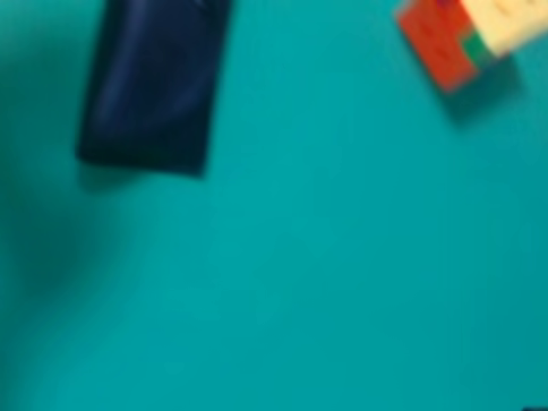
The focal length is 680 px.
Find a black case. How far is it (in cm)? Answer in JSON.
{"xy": [154, 85], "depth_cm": 33.7}
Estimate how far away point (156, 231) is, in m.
0.368
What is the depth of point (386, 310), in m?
0.395
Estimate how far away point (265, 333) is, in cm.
37.7
